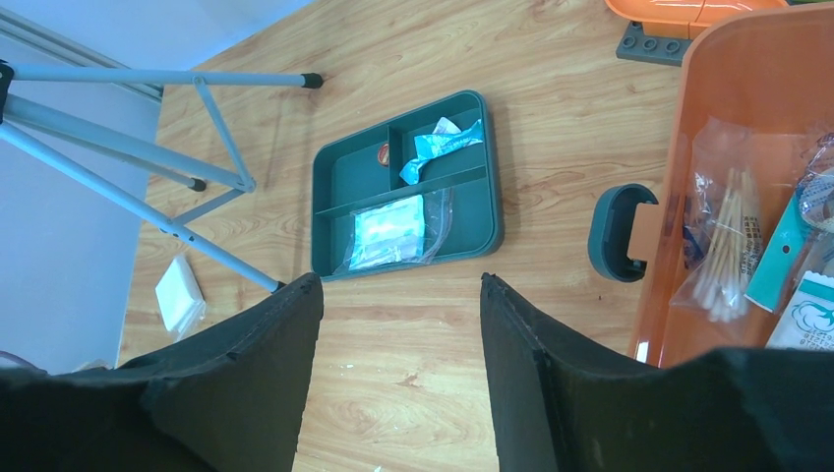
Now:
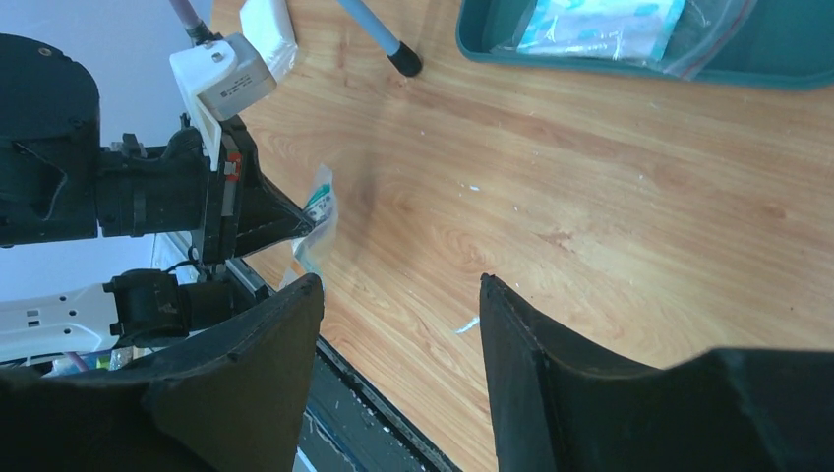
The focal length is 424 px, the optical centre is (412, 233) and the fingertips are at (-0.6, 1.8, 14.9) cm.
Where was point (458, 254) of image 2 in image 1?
[351, 421]
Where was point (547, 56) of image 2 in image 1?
[365, 268]
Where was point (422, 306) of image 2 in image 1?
out of view
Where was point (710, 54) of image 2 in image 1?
[437, 248]
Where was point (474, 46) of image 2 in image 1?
[325, 273]
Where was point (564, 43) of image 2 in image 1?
[372, 258]
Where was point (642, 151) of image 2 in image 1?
[435, 307]
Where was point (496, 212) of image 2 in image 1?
[367, 378]
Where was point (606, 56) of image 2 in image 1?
[394, 260]
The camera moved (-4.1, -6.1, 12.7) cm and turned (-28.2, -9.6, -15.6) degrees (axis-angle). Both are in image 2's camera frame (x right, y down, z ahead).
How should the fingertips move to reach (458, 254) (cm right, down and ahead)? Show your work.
Match in image 1: (351, 421)
Lens distortion: small
With the camera's turn undone = (351, 421) rotated by (28.2, 9.6, 15.6) degrees = (408, 191)
Disparity in y = 191 − 254 = -63 px
Pixels from centre = 191 − 233 = -42 px
Depth = (focal length × move down − pixels from centre × move ahead) ÷ disparity = (424 × (-6.1) − (-42) × 12.7) ÷ (-63) = (-2586.4 − (-533.4)) ÷ (-63) = -2053 ÷ (-63) = 32.6 cm
Right of the camera = (x − centre x) × depth ÷ focal length = (458 − 412) × 32.6 ÷ 424 = 3.5 cm
Down from the camera = (y − centre y) × depth ÷ focal length = (254 − 233) × 32.6 ÷ 424 = 1.6 cm
Offset = (right, down, depth) − fingertips = (3.5, 1.6, 32.6) − (-0.6, 1.8, 14.9) = (4.1, -0.2, 17.7) cm
Is that point where the fingertips would close? no
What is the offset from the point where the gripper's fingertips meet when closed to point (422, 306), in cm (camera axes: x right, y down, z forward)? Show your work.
Match in image 1: out of view, so can't triangulate
Depth ≈ 35.8 cm
Right of the camera = (x − centre x) × depth ÷ focal length = (422 − 412) × 35.8 ÷ 424 = 0.8 cm
Down from the camera = (y − centre y) × depth ÷ focal length = (306 − 233) × 35.8 ÷ 424 = 6.2 cm
Offset = (right, down, depth) − fingertips = (0.8, 6.2, 35.8) − (-0.6, 1.8, 14.9) = (1.4, 4.4, 20.9) cm
Is that point where the fingertips would close? no
